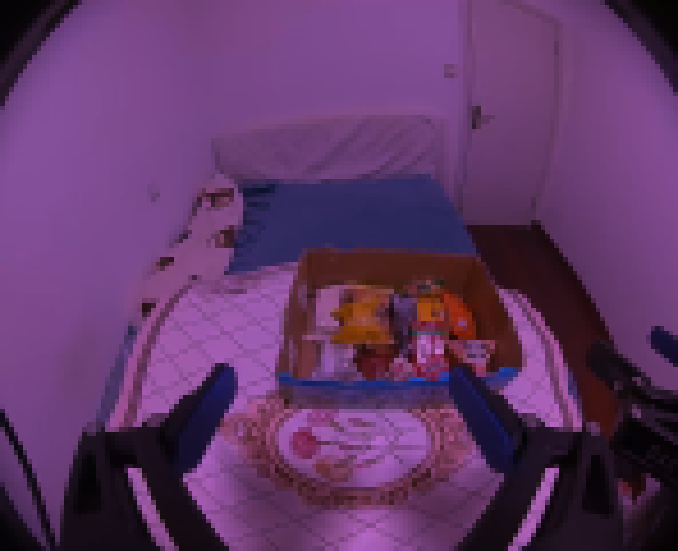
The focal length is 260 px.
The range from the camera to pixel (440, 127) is 136cm.
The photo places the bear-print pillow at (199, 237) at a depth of 115cm.
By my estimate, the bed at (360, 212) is 131cm from the camera.
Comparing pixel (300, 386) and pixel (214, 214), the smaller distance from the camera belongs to pixel (300, 386).
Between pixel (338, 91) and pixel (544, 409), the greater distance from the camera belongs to pixel (338, 91).
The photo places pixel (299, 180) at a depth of 160cm.
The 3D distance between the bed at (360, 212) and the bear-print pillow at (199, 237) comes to 83cm.
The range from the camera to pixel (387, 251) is 44cm.
